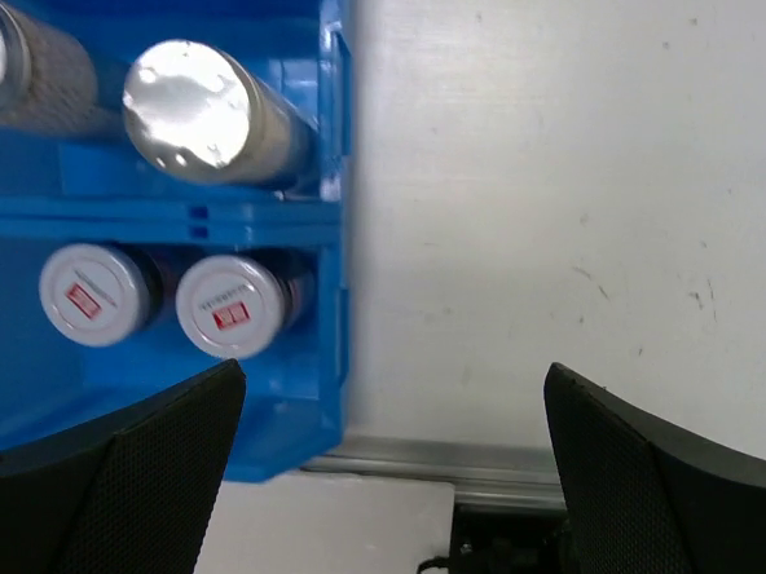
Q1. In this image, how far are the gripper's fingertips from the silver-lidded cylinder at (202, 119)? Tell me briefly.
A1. The fingertips are 15.1 centimeters from the silver-lidded cylinder at (202, 119).

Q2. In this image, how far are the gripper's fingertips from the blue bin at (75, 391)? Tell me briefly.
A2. The fingertips are 36.1 centimeters from the blue bin.

